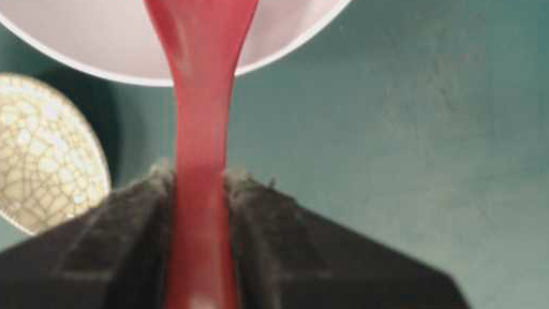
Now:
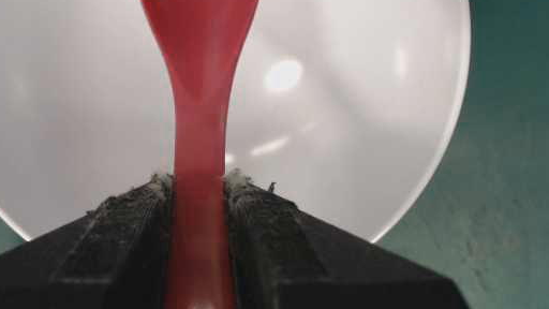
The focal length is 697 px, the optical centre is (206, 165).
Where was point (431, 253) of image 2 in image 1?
[399, 73]
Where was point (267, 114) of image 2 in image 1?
out of view
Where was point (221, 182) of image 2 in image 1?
moved
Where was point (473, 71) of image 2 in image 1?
out of view
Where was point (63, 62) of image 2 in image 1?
out of view
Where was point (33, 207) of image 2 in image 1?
out of view
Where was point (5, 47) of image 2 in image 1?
out of view
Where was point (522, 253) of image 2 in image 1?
[485, 70]
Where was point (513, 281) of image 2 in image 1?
[476, 100]
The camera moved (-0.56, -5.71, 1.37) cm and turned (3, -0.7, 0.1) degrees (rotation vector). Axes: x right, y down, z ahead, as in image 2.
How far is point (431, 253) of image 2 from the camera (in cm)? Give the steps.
In image 1: (399, 73)
Lens distortion: small
Corrected for the turn = (399, 73) rotated by (-3, 0.7, -0.1) degrees = (407, 109)
Parallax in y = 109 - 253 = -144 px
Pixels from centre = 109 - 165 = -56 px
Depth = (focal length * move down - pixels from centre * move ahead) / parallax = (697 * (-5.71) - (-56) * 1.37) / (-144) = (-3979.87 - (-76.72)) / (-144) = -3903.15 / (-144) = 27.1 cm
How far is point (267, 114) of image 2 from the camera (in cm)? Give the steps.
In image 1: out of view, so can't triangulate
Depth ~ 24.2 cm
